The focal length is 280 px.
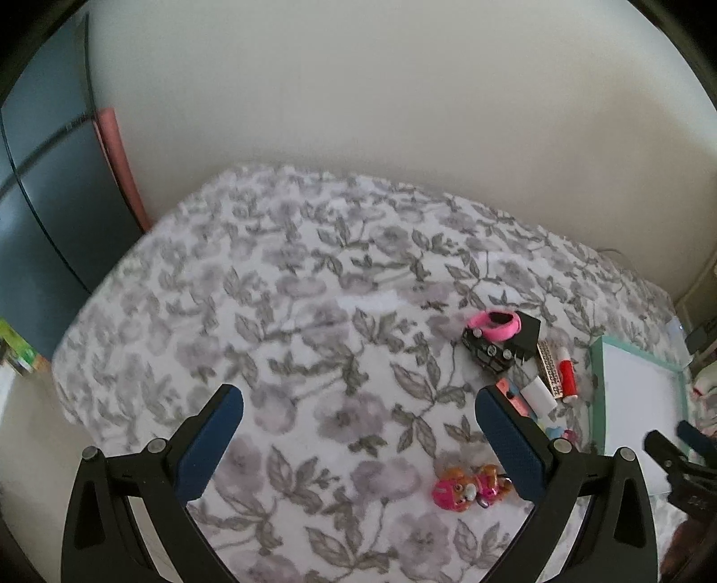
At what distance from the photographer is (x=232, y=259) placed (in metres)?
0.41

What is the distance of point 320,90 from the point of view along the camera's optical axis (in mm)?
462

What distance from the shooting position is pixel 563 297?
355mm

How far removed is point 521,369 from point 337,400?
0.747 feet

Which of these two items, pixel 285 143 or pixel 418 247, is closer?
pixel 418 247

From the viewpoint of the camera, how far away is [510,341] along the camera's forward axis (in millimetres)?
294

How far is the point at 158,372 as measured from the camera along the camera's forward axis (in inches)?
11.44

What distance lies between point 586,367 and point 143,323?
26.29 inches

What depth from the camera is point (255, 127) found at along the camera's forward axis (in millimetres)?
575

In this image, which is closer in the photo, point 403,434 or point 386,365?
point 403,434

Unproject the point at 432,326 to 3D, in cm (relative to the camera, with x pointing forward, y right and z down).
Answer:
(33.1, 9.2, 2.2)

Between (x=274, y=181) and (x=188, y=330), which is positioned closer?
(x=188, y=330)

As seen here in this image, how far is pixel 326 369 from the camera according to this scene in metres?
0.30

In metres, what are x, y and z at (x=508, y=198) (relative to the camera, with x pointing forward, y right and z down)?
(0.490, 0.322, -0.233)

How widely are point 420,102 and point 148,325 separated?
0.62 meters

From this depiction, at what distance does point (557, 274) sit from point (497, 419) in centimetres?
43.5

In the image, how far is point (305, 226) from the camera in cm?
45.6

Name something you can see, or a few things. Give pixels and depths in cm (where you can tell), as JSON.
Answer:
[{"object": "pink dog toy", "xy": [466, 486], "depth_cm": 19.4}, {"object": "floral bedspread", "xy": [313, 340], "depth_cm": 32.2}, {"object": "pink roll", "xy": [119, 165]}, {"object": "dark cabinet", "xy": [40, 215]}]
